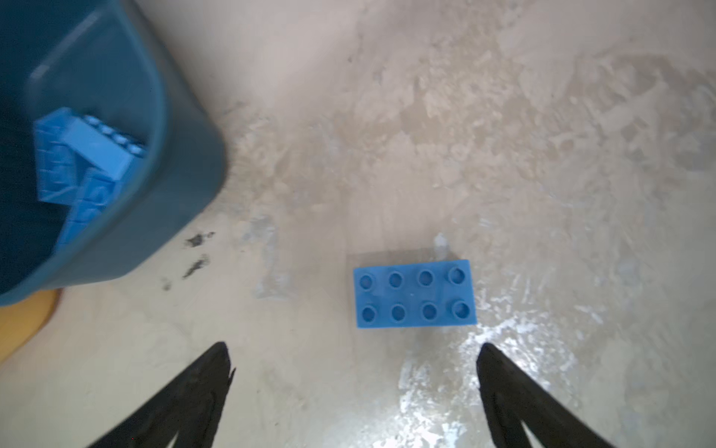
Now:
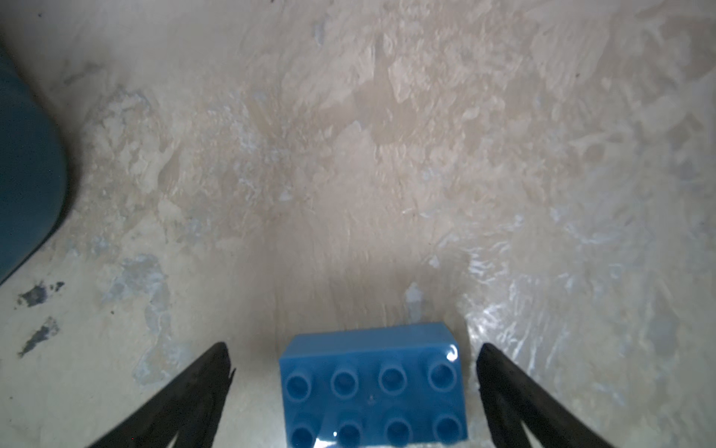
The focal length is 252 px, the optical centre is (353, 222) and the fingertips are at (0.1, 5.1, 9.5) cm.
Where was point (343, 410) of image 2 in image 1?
[394, 298]
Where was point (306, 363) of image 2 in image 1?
[370, 270]
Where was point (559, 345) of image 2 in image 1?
[547, 277]
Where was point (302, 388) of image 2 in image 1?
[369, 283]
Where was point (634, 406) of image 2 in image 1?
[609, 323]
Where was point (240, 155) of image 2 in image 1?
[327, 153]
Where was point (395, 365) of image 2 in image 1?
[428, 269]
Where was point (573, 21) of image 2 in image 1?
[547, 62]
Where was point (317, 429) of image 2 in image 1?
[377, 310]
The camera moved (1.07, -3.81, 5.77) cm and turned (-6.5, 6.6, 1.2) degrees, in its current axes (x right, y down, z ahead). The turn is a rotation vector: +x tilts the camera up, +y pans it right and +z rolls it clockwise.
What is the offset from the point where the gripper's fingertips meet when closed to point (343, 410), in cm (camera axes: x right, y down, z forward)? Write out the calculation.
Match in image 1: (394, 298)
Lens distortion: small
Corrected for the turn = (394, 298) rotated by (6.5, -6.6, -1.2) degrees = (365, 266)
Shift in y = 266 - 410 = -144 px
Pixels from centre = 266 - 222 = 44 px
Depth = (focal length * move down - pixels from centre * move ahead) / shift = (252 * (-3.81) - 44 * 5.77) / (-144) = (-960.12 - 253.88) / (-144) = -1214 / (-144) = 8.4 cm
Right of the camera ≈ -0.3 cm
Down from the camera ≈ 5.9 cm
From the fingertips = (right, down, depth) - fingertips = (-0.3, 5.9, 8.4) - (0.1, 5.1, 9.5) = (-0.4, 0.8, -1.1) cm
Between the fingers? yes
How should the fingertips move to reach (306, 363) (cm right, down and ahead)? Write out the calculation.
Match in image 1: (370, 270)
Lens distortion: small
Corrected for the turn = (370, 270) rotated by (6.5, -6.6, -1.2) degrees = (342, 241)
Shift in y = 241 - 363 = -122 px
Pixels from centre = 241 - 222 = 19 px
Depth = (focal length * move down - pixels from centre * move ahead) / shift = (252 * (-3.81) - 19 * 5.77) / (-122) = (-960.12 - 109.63) / (-122) = -1069.75 / (-122) = 8.8 cm
Right of the camera ≈ -1.6 cm
Down from the camera ≈ 4.6 cm
From the fingertips = (right, down, depth) - fingertips = (-1.6, 4.6, 8.8) - (0.1, 5.1, 9.5) = (-1.7, -0.5, -0.7) cm
Between the fingers? yes
